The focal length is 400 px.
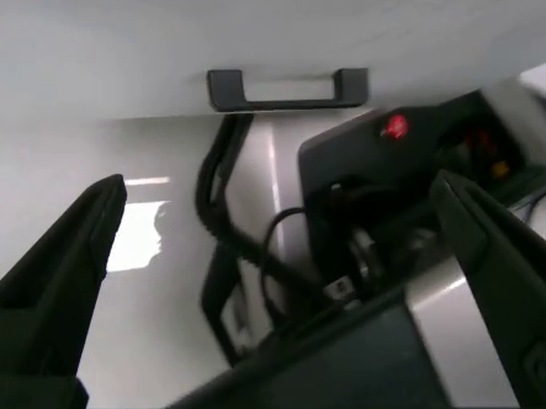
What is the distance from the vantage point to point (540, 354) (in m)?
0.08

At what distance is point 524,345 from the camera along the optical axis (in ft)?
0.29

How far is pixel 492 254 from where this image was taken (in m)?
0.10

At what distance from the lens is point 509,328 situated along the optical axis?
0.09m

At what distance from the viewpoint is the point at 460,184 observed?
0.12 meters

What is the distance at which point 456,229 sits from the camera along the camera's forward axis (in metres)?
0.12
